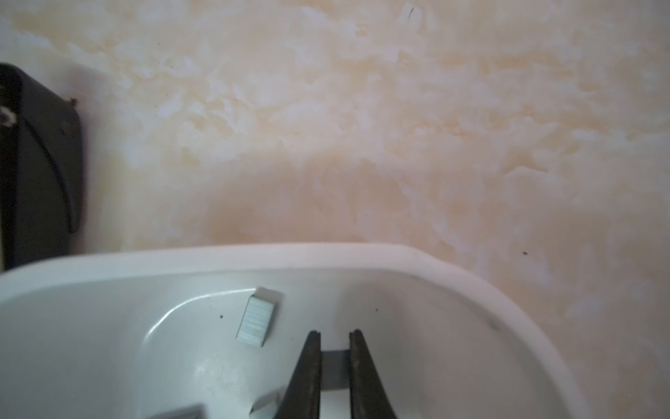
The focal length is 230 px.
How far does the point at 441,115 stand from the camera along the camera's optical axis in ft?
0.429

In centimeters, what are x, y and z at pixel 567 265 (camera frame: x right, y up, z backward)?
(12.6, -2.8, -12.5)

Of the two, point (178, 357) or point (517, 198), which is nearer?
point (178, 357)

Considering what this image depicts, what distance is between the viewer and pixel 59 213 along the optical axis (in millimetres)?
103

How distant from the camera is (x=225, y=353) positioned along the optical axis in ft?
0.354

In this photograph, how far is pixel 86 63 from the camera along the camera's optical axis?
12.3 centimetres

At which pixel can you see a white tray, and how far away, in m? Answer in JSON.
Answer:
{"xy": [290, 253], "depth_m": 0.054}

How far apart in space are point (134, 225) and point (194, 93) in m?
0.070

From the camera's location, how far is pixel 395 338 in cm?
11.2

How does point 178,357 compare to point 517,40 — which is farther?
point 517,40

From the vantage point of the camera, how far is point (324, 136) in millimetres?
126

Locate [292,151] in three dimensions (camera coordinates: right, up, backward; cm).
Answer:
(-2.2, 2.9, -12.4)

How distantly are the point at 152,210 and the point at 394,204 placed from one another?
0.402 feet

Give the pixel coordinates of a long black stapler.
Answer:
(40, 163)

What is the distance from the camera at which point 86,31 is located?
0.125 m

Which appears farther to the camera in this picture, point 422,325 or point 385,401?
point 422,325

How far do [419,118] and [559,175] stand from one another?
8.4 cm

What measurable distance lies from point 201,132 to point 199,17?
63mm

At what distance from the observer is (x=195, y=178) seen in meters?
0.120
